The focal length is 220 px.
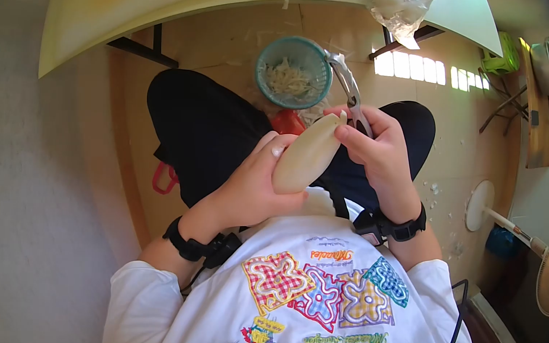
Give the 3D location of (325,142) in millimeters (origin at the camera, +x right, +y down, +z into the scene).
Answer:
(50, -29, 216)

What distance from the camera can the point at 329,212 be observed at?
0.34m

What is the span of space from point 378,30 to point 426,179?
874 millimetres

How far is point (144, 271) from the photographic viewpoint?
0.766ft

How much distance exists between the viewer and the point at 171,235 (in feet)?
0.88

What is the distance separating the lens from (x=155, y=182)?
1032 millimetres

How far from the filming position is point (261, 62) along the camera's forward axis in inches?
27.02

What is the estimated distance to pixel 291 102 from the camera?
73.6 centimetres

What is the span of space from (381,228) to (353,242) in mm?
49

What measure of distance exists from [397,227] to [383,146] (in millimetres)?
128

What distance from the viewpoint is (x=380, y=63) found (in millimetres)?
918

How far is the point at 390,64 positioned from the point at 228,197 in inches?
42.96

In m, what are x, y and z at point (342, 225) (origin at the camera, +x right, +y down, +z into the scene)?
(0.102, 0.079, 0.313)

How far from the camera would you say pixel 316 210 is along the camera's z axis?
0.34m

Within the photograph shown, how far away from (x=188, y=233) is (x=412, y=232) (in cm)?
30.5

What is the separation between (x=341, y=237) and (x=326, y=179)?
15.8 cm

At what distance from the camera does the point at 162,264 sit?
0.862 ft

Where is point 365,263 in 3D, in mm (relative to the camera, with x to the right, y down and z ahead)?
(112, 109, 236)
